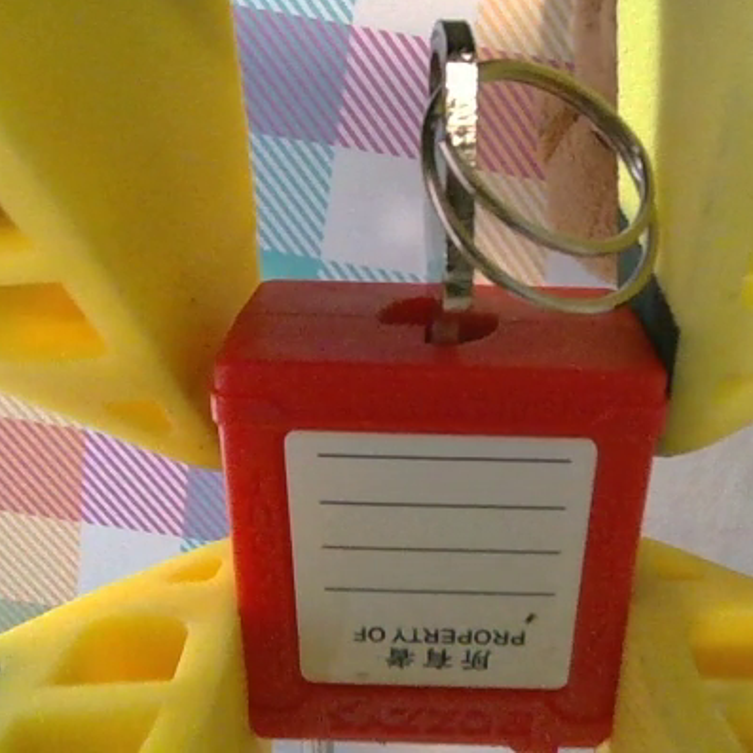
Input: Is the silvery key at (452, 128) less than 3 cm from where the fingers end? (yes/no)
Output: No.
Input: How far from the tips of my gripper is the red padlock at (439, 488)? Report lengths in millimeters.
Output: Approx. 35 mm.
